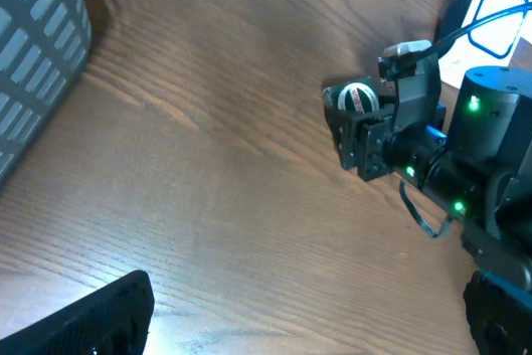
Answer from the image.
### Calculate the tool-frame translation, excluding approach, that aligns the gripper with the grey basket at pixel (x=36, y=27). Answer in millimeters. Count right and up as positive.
-166, 66

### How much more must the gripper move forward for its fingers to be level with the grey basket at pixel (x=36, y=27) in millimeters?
149

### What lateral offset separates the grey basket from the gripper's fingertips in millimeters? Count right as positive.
-166

